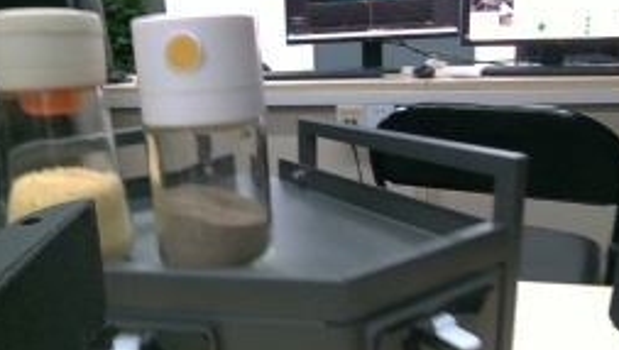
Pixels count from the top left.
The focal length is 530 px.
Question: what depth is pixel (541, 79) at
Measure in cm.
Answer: Looks like 154.2 cm.

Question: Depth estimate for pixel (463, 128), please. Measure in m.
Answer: Estimated at 0.956 m.

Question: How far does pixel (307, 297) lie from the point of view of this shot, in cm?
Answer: Its depth is about 21.7 cm.

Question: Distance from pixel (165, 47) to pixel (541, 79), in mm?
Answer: Roughly 1517 mm in a straight line.

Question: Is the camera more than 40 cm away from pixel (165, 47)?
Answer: No.

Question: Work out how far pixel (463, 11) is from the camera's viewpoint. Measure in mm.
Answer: 1806 mm from the camera.

